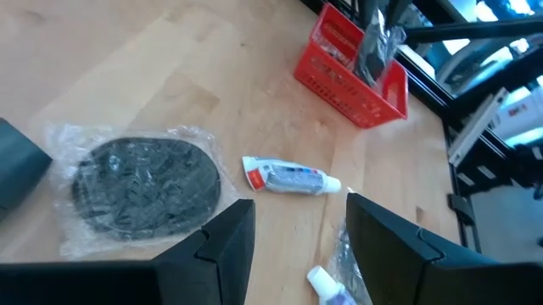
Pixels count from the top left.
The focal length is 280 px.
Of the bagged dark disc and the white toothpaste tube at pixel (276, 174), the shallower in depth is the bagged dark disc.
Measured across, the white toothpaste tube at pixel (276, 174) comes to 0.03 m.
